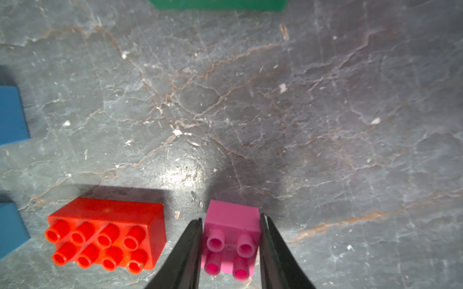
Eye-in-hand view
Seen from the camera, in which direction would pushing the short pink brick at <233, 250> sideways first bring it nearer to the red brick at <108, 235>: left or right?
A) left
B) right
A
Suppose the red brick at <108, 235> got nudged directly away from the short pink brick at <233, 250>. Would it move to the right or left in the image?
A) left
B) right
A
